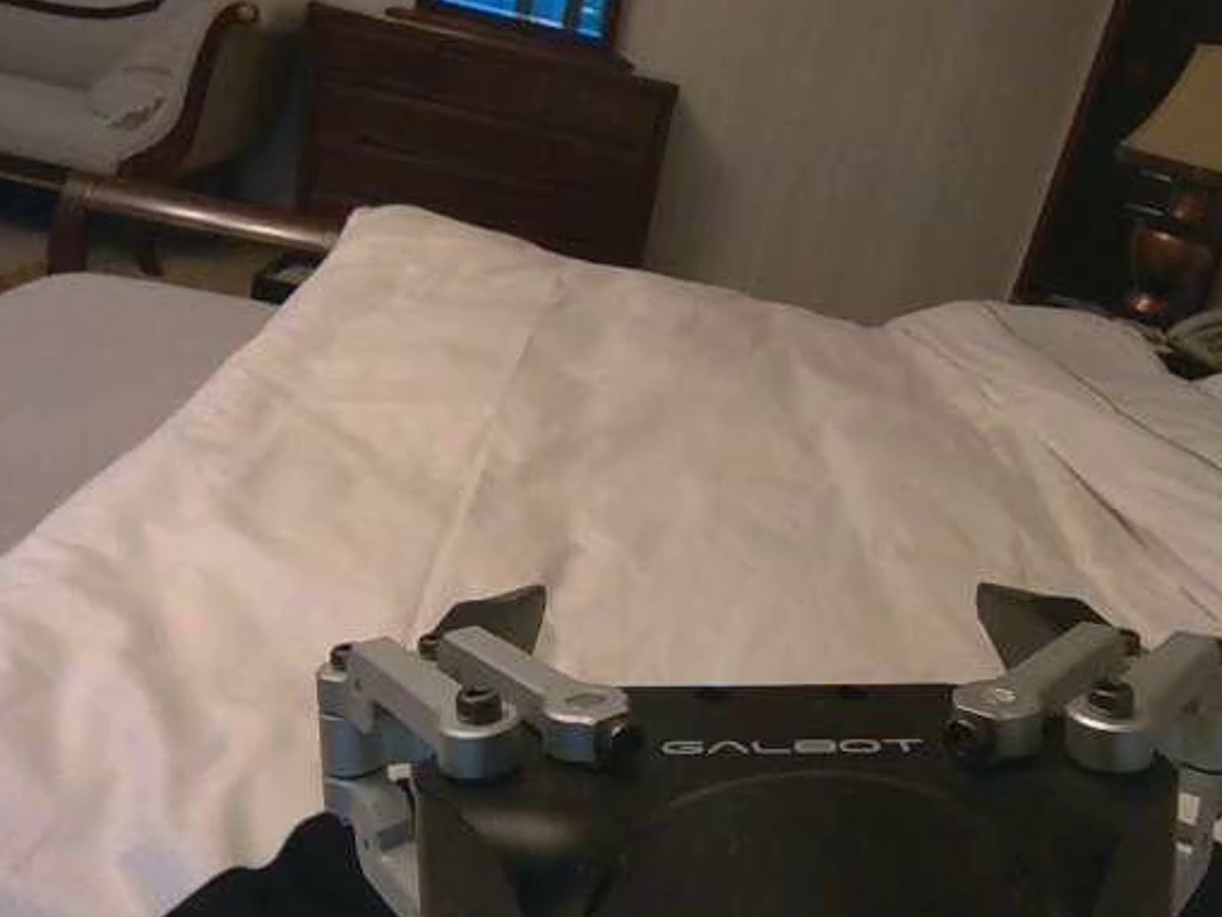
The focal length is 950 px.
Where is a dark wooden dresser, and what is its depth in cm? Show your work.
Location: (529, 140)
Endpoints: (309, 106), (658, 170)
Size in the image = √((658 - 309)² + (170 - 106)²) = 355 px
Actual size ≈ 111.1 cm
Depth = focal length · actual size / size in the image = 950 · 111.1 / 355 = 297.3 cm
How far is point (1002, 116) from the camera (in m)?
3.67
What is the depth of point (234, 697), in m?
0.56
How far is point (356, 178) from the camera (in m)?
3.03
